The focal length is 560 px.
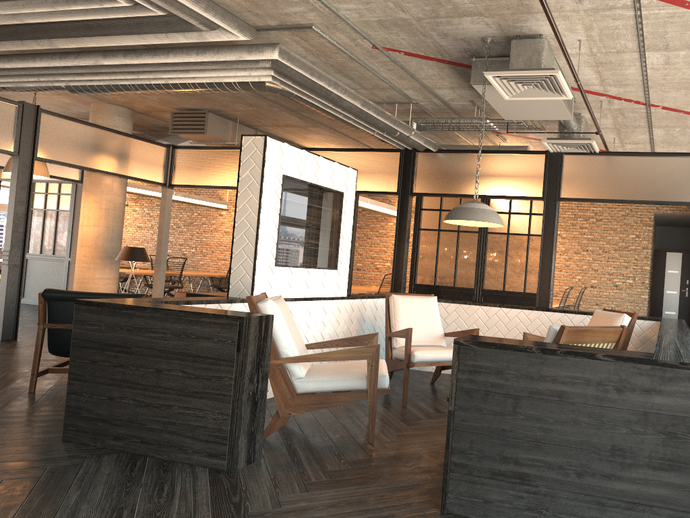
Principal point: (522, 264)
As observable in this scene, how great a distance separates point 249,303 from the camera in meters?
3.53

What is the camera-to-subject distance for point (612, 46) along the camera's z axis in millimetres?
4639

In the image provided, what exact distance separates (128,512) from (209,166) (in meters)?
6.92

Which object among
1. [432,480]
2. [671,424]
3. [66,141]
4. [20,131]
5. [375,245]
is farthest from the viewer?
[375,245]

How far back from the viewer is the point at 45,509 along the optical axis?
7.89 ft

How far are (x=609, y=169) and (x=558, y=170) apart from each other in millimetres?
625

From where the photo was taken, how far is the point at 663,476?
7.93 feet

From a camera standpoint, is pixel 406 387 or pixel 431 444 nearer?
pixel 431 444

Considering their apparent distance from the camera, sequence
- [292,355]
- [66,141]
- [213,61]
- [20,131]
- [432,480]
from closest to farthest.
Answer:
[432,480] < [292,355] < [213,61] < [20,131] < [66,141]

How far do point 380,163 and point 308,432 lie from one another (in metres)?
4.52

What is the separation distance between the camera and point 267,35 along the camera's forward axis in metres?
4.92

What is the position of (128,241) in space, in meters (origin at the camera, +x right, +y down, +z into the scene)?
(-10.25, -0.59, 14.57)

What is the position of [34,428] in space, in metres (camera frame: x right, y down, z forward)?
(-3.00, 1.01, 3.45)

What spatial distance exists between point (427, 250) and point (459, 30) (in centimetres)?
435

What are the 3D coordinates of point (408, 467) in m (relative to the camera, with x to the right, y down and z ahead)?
(-0.66, 1.17, 3.25)

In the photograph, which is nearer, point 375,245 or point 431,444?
point 431,444

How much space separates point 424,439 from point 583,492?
1612mm

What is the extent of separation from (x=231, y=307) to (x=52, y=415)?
1.26 meters

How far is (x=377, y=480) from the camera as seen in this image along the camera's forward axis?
301 centimetres

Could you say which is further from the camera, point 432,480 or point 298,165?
point 298,165

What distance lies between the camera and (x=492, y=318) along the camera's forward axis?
20.5ft

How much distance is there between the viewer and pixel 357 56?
5.25m

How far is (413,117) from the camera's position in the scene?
21.8 ft
